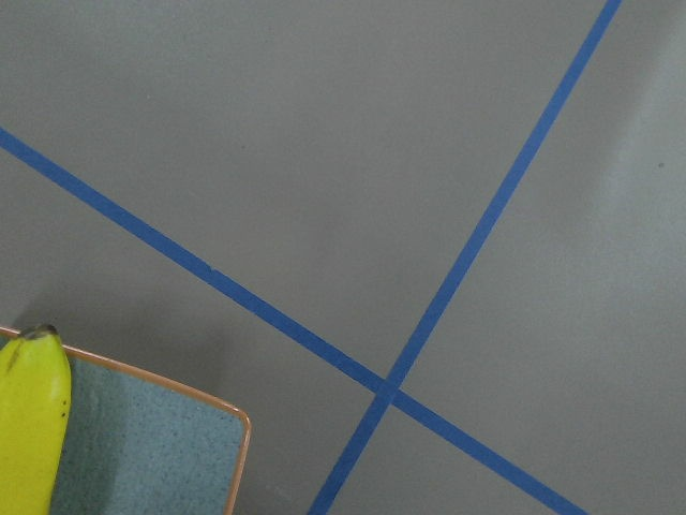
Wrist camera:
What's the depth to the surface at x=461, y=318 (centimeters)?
Roughly 33cm.
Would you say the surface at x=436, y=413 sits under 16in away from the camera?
Yes
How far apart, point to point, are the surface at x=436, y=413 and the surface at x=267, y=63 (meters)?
roughly 0.26m
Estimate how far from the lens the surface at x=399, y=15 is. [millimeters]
368mm or so.
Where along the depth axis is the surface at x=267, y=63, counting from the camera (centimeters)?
About 35cm.
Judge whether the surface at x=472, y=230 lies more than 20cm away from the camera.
Yes
